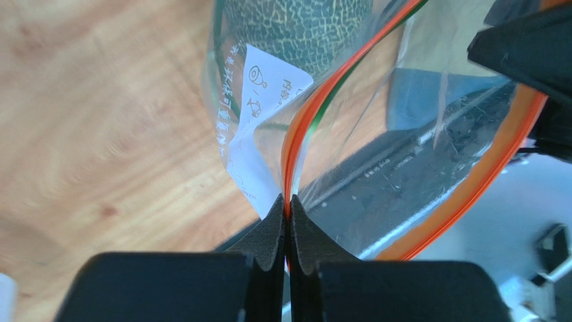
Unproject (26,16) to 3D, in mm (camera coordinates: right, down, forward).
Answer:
(-212, -118, 232)

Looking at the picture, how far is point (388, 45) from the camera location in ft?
1.113

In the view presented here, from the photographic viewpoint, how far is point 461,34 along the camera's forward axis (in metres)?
0.289

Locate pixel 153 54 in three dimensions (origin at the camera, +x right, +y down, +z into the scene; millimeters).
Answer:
(-127, -102, 269)

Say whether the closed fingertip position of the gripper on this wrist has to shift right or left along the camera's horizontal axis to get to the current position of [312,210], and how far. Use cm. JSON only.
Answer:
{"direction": "right", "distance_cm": 3.1}

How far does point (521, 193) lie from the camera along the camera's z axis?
20.58 inches

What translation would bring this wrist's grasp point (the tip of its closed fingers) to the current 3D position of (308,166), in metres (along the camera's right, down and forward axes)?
(0.024, -0.015, 0.219)

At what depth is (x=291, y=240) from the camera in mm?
89

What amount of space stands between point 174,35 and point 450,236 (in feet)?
1.708

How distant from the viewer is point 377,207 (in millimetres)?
426

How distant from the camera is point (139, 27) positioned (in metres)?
0.258

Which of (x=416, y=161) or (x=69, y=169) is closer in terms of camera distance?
(x=69, y=169)

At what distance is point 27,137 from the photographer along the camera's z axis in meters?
0.262

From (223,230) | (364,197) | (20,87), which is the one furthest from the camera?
(364,197)

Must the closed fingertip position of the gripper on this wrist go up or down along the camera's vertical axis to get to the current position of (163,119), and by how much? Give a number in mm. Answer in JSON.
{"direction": "up", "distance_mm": 64}

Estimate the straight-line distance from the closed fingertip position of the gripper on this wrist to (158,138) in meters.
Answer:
0.207

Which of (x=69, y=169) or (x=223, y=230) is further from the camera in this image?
(x=223, y=230)

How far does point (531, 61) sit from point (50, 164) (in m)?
0.367

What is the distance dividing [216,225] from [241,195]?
0.161 feet

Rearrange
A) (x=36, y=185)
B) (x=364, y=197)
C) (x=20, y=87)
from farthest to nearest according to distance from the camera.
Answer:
(x=364, y=197) > (x=36, y=185) > (x=20, y=87)

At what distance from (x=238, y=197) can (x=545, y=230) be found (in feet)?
2.133

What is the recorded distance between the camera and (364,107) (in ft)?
1.186

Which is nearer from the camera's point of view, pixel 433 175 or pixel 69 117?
pixel 69 117

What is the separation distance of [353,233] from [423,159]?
0.148 metres

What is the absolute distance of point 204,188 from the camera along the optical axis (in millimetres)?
336

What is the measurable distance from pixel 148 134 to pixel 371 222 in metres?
0.322

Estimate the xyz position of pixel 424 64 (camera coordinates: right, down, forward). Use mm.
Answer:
(150, -110, 321)
